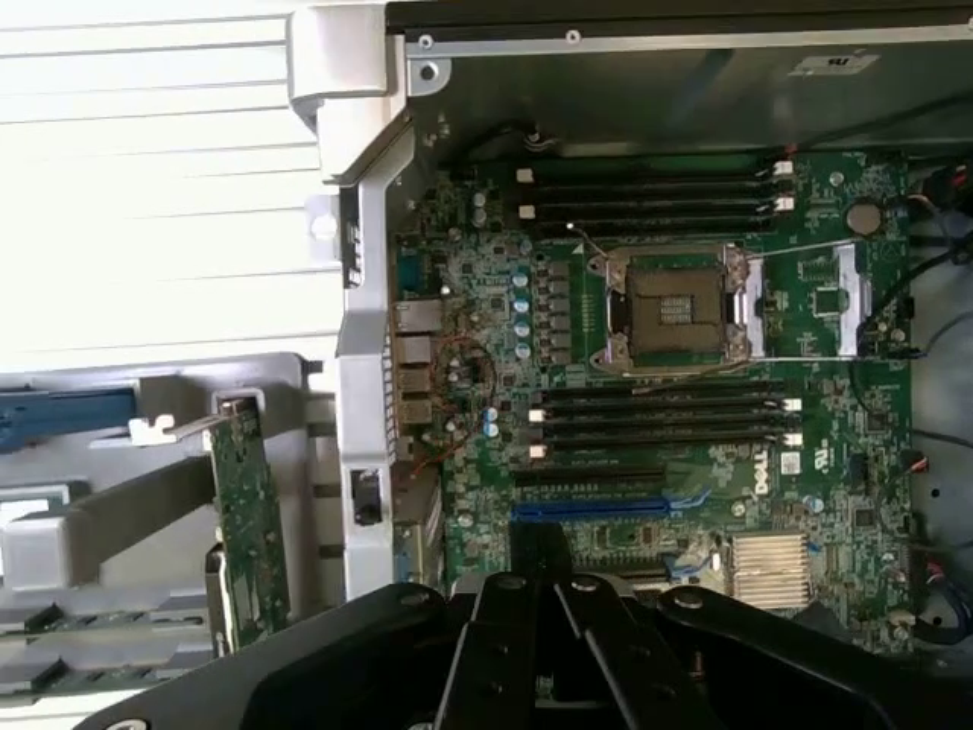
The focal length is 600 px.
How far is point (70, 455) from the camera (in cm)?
36.6
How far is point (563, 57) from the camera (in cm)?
20.9
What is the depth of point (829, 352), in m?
0.363
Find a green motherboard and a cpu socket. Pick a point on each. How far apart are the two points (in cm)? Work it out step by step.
Green motherboard: at (630, 338), depth ≈ 35.7 cm
Cpu socket: at (680, 300), depth ≈ 35.7 cm
Gap in the image plane ≈ 3.8 cm
Depth gap = 35.7 - 35.7 = 0.0 cm
Distance = sqrt(gap in the image plane^2 + depth gap^2) = sqrt(3.8^2 + 0.0^2) = 3.8 cm
